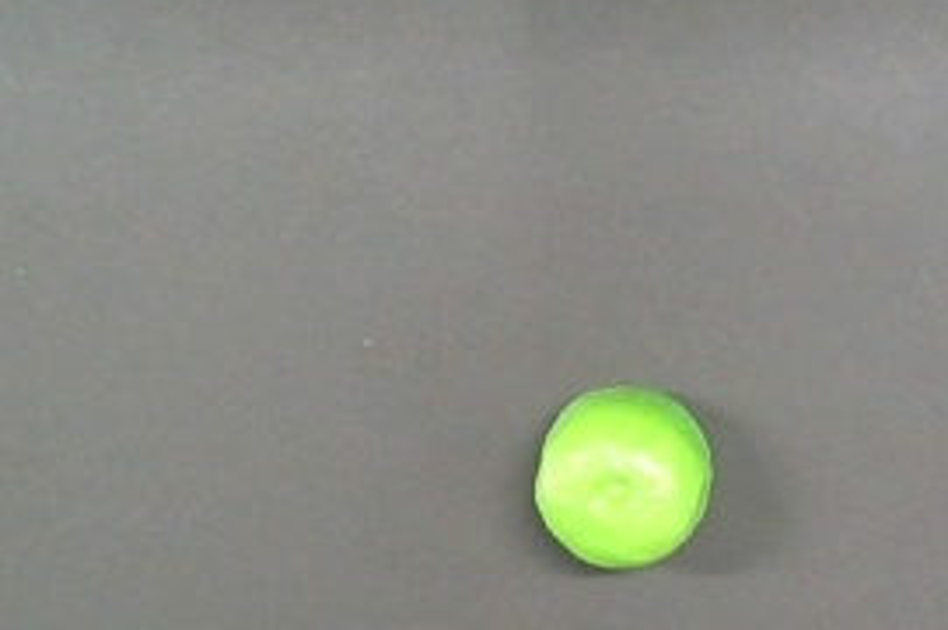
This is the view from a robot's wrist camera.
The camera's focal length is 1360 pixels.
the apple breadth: 7 cm.
